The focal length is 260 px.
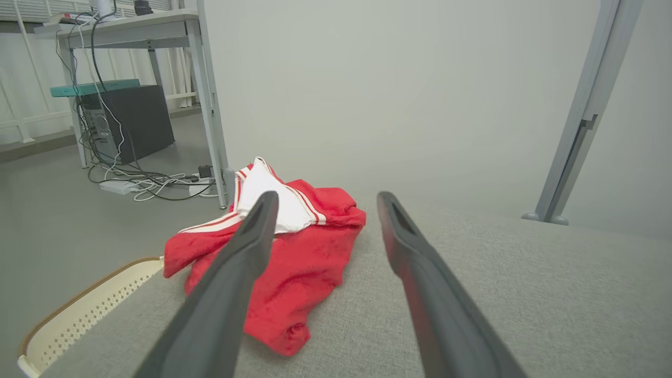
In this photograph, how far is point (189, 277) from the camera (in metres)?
0.259

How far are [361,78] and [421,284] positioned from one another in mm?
693

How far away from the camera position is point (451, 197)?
28.79 inches

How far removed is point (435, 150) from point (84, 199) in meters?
1.720

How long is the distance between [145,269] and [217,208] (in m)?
0.544

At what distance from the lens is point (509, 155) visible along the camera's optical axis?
2.099ft

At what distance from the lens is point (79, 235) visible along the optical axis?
1.033 m

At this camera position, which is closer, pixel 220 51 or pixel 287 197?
pixel 287 197

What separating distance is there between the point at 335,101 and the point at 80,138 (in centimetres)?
185.5

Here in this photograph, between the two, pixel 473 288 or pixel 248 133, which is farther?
pixel 248 133

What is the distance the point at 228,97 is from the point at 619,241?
3.253 feet

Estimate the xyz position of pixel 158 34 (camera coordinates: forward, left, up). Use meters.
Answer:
(0.993, 0.706, 0.590)

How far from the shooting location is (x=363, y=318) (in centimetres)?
24.6

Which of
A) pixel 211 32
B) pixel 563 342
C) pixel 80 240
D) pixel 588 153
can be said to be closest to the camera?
pixel 563 342

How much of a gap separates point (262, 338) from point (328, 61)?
677mm

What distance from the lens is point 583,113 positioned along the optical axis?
0.559 m

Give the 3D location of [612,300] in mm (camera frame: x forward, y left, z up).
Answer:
(252, -291, -124)

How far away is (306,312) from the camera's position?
0.777 ft

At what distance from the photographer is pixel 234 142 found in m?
0.921

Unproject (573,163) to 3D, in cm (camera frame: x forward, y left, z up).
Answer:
(60.5, -57.9, 4.6)

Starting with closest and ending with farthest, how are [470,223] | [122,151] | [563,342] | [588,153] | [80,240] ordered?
[563,342] → [470,223] → [588,153] → [80,240] → [122,151]

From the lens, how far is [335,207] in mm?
320

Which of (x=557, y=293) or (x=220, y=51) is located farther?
(x=220, y=51)
